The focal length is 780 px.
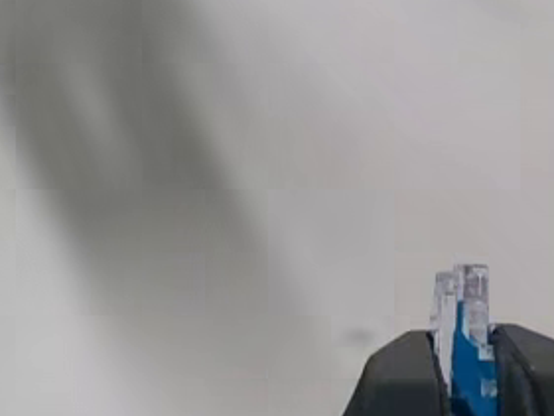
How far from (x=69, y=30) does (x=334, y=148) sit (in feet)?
0.340

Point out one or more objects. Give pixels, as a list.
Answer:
- blue Ethernet cable (474, 405)

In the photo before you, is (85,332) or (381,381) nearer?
(381,381)

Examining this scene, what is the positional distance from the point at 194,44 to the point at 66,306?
94 millimetres

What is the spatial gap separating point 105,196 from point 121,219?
0.034 feet

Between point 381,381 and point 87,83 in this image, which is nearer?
point 381,381

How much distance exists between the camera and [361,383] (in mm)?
79

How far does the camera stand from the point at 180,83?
9.51 inches

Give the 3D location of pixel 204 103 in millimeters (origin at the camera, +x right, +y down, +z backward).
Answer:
(-20, -30, -234)

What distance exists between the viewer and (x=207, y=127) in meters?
0.228

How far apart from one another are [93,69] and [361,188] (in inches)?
3.89

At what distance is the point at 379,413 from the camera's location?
0.072 metres

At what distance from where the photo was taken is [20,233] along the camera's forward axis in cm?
21.8

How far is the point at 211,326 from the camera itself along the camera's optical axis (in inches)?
7.36

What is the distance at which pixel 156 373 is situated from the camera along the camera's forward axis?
181 mm

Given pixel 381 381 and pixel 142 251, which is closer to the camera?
pixel 381 381

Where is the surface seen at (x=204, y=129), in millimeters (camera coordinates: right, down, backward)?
(-20, -22, -228)

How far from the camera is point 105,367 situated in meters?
0.186
